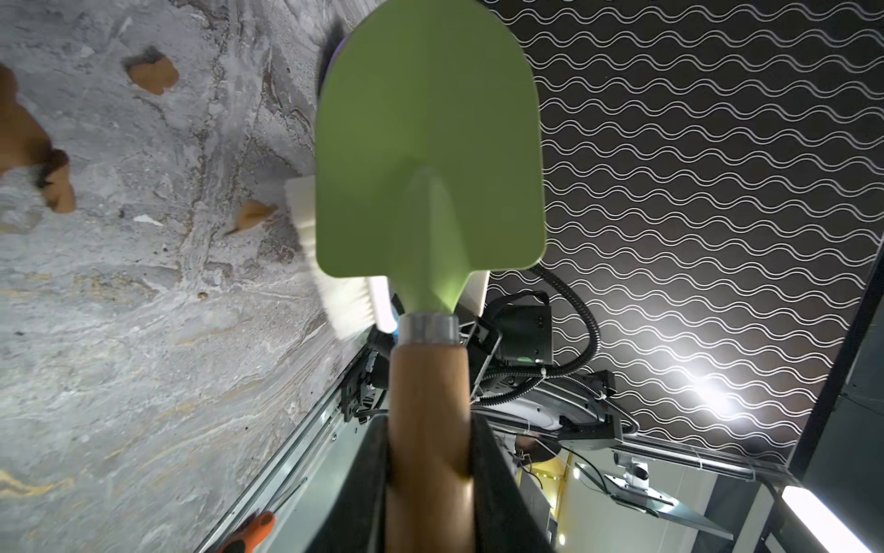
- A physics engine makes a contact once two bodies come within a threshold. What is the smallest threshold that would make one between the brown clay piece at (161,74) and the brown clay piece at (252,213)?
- about 8.6cm
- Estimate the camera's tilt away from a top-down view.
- about 81 degrees
